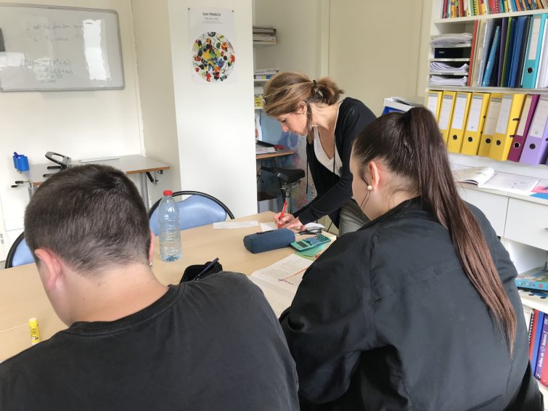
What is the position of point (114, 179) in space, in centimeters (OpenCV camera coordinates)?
(-31, -5, 88)

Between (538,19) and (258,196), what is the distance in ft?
9.45

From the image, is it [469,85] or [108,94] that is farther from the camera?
[108,94]

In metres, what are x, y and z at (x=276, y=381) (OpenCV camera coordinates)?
(0.01, 0.31, 0.79)

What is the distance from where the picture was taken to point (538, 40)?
224 cm

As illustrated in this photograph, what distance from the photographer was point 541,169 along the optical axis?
8.11 ft

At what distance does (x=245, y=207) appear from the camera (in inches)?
148

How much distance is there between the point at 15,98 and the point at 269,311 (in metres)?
3.23

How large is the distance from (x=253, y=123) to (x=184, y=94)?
25.5 inches

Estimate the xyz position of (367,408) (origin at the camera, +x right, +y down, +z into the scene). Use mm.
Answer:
(205, 444, 977)

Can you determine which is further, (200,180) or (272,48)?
(272,48)

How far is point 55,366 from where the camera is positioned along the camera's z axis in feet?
2.20

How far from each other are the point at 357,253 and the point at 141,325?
470 millimetres

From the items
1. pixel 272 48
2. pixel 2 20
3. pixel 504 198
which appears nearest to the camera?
pixel 504 198

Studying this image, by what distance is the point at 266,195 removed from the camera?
4.57 meters

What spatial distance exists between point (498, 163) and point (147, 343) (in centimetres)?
253

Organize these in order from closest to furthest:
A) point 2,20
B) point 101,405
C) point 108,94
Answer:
point 101,405, point 2,20, point 108,94

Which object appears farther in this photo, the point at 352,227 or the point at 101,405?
the point at 352,227

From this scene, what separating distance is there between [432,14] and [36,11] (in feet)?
8.92

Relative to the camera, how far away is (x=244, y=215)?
375 cm

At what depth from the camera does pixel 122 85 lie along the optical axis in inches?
145

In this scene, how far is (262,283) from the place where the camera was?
164 centimetres

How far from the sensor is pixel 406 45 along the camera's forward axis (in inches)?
132
